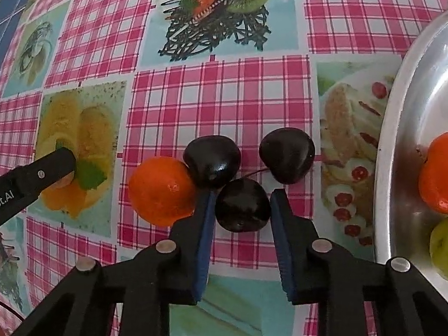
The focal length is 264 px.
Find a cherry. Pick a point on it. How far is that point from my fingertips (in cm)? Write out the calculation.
Where the fingertips would meet: pixel (241, 201), depth ≈ 12.9 cm
Cherry: pixel (243, 205), depth ≈ 11.8 cm
Ahead = object depth - fingertip depth = 11.8 - 12.9 = -1.1 cm
Right of the fingertips ≈ 0.1 cm
Down from the fingertips ≈ -0.2 cm
Straight-line distance = √(ahead² + right² + down²) = √((-1.1)² + 0.1² + (-0.2)²) = 1.1 cm
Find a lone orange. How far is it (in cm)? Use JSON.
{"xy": [161, 190], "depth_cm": 12.0}
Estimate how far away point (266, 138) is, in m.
0.129
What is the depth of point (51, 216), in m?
0.169
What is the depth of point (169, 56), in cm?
17.5
